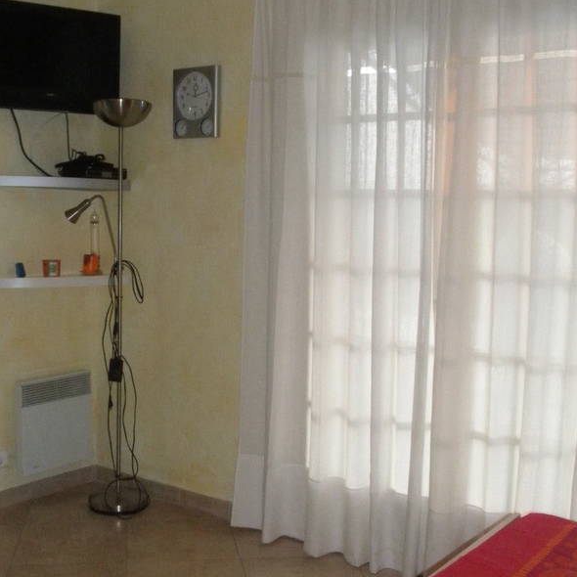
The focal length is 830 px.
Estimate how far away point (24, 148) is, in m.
3.83
